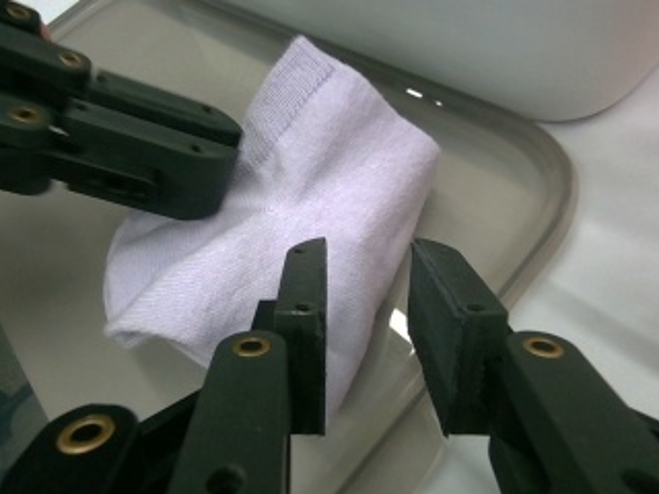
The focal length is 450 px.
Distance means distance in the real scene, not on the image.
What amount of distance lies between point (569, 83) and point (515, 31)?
2.3cm

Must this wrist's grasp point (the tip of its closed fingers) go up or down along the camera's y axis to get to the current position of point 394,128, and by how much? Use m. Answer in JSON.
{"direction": "up", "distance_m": 0.042}

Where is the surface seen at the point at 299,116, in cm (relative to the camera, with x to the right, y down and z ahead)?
(-0.8, -3.4, 11.6)

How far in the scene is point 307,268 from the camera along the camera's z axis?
86 millimetres

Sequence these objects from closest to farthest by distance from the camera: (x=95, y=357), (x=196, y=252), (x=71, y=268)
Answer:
1. (x=196, y=252)
2. (x=95, y=357)
3. (x=71, y=268)

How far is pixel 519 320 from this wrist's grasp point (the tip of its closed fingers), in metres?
0.046

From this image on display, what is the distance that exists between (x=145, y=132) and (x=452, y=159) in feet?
0.326

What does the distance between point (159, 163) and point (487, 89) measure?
0.367ft

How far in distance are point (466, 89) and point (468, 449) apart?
12.0cm

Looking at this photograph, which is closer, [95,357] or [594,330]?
[594,330]

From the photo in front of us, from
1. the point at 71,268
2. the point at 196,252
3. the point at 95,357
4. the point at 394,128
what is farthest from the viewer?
the point at 71,268

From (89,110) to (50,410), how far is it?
0.098 metres

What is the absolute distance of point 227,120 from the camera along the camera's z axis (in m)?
0.125

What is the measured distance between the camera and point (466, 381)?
7.4 cm

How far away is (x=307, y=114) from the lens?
0.116m

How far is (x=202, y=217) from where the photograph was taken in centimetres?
11.2

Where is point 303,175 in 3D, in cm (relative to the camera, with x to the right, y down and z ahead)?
(-0.7, -1.9, 11.8)

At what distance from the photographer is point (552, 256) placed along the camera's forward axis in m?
0.130

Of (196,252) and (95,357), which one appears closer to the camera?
(196,252)

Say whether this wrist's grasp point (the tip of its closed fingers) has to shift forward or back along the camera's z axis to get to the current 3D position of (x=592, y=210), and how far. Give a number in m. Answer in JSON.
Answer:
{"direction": "forward", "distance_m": 0.022}

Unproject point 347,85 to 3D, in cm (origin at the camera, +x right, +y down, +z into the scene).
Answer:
(0.5, -4.2, 11.6)

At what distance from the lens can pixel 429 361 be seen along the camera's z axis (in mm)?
87

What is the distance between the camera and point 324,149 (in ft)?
0.374

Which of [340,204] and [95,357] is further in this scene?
[95,357]

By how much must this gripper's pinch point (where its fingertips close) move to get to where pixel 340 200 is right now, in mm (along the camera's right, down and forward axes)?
(-6, -20, 1)

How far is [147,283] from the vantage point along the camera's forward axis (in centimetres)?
10.8

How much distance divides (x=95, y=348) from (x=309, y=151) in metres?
0.100
